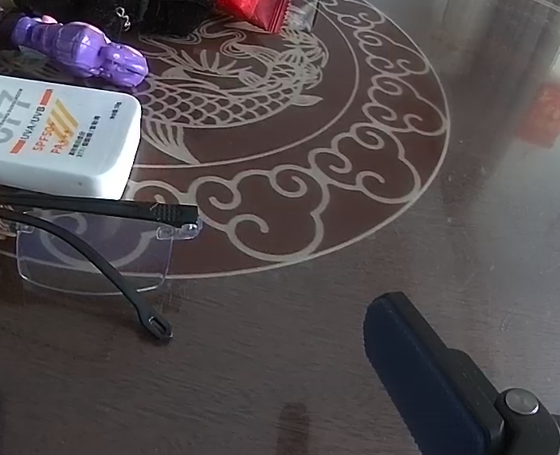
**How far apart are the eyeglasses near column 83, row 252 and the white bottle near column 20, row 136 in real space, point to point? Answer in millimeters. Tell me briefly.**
55 mm

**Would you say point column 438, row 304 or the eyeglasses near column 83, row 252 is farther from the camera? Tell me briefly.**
That would be point column 438, row 304.

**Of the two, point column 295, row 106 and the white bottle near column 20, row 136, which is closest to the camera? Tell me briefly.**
The white bottle near column 20, row 136 sits closer.

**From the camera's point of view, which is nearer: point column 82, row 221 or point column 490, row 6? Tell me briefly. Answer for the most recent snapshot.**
Point column 82, row 221, by the look of it.

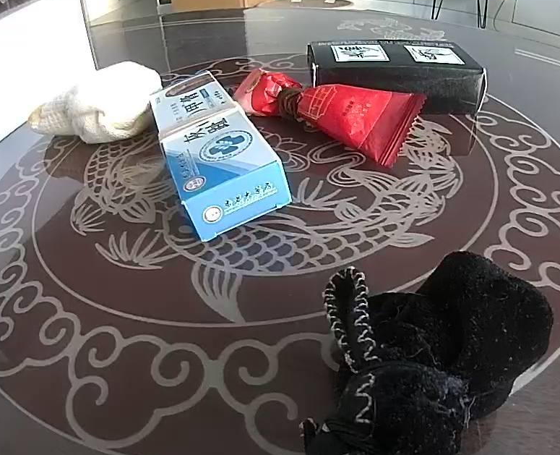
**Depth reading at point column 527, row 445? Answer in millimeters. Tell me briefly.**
Roughly 105 mm.

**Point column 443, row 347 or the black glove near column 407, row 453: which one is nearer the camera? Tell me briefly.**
It's the black glove near column 407, row 453.

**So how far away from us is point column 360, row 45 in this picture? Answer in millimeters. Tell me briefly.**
Depth: 280 mm.

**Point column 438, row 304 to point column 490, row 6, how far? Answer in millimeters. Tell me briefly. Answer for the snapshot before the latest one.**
Roughly 374 mm in a straight line.

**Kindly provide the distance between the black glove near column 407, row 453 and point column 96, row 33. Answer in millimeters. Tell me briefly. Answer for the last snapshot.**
Around 770 mm, point to point.

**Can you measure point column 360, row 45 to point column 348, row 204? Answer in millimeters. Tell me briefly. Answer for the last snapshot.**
About 141 mm apart.

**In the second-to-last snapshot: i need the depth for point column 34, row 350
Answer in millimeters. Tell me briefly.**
Its depth is about 134 mm.

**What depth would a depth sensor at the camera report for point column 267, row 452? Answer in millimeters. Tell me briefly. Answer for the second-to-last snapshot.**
135 mm or so.

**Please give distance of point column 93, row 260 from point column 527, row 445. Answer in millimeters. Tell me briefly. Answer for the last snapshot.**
Approximately 193 mm.

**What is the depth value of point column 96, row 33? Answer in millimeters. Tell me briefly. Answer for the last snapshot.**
The camera is 654 mm from point column 96, row 33.

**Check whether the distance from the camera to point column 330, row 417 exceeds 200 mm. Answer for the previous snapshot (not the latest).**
no

